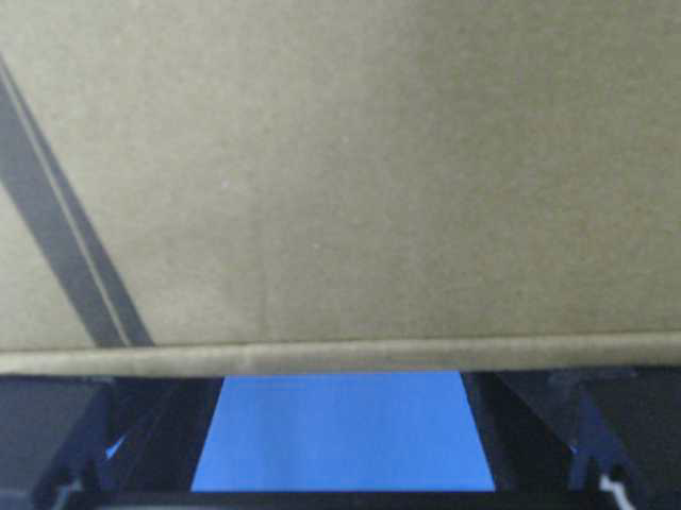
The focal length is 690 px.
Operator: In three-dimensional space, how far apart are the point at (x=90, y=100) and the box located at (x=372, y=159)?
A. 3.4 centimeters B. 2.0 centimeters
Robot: A. 3.4 centimeters
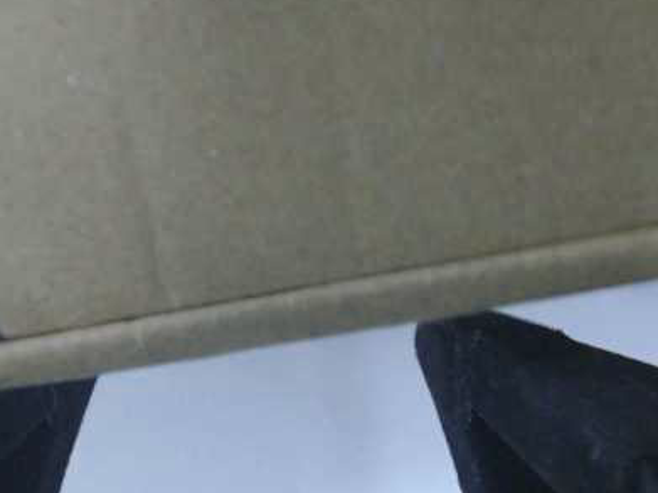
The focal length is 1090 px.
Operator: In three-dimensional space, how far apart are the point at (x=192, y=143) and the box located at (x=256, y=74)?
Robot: 0.8 centimeters
